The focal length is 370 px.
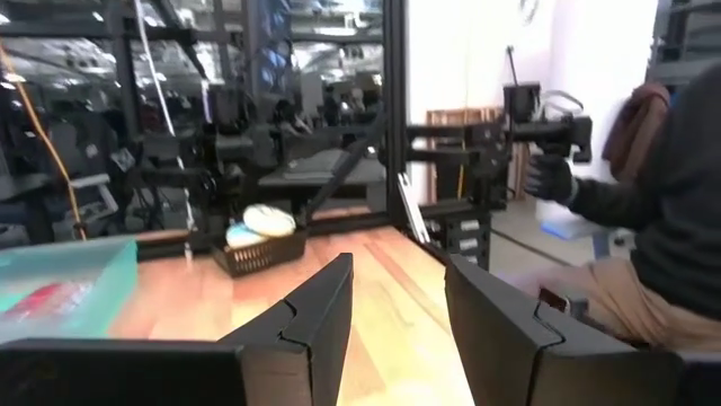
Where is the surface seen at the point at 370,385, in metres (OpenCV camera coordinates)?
(0.006, 0.170, 0.347)

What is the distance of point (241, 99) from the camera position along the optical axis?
24.20 inches

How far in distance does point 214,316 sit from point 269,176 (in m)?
0.600

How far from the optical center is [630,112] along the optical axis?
234.5 cm

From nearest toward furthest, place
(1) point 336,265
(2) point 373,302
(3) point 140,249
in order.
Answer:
(1) point 336,265
(2) point 373,302
(3) point 140,249

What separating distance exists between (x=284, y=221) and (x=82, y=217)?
86.10 inches

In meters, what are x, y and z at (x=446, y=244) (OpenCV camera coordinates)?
(0.188, 0.085, 0.830)

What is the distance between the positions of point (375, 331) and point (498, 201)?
0.568 meters

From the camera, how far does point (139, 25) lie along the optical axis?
987 millimetres

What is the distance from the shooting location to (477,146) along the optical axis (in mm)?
830

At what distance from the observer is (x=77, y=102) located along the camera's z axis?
2.749 meters

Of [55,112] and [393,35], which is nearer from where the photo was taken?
[393,35]

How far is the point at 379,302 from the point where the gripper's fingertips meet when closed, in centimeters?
39.9

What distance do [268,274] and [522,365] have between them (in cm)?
56.4

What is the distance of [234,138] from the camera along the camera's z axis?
61.3 cm

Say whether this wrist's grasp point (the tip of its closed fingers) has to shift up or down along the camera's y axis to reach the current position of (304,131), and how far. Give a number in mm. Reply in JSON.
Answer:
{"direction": "up", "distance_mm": 149}

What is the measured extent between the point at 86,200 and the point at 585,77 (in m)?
3.623

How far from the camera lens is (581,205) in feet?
2.463

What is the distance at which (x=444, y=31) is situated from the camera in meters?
3.131

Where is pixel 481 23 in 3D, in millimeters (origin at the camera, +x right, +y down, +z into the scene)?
(1047, -1632, 3221)

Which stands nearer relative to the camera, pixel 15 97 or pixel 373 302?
pixel 373 302

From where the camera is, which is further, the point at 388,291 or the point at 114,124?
the point at 114,124

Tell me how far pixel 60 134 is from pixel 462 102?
10.221 ft

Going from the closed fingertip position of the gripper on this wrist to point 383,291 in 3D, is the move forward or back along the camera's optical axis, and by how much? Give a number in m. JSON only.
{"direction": "forward", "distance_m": 0.414}

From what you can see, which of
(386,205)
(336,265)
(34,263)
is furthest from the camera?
(386,205)

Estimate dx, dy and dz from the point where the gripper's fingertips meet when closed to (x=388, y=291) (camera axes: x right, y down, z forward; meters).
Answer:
(0.025, 0.102, 0.414)

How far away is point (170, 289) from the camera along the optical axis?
0.549 m
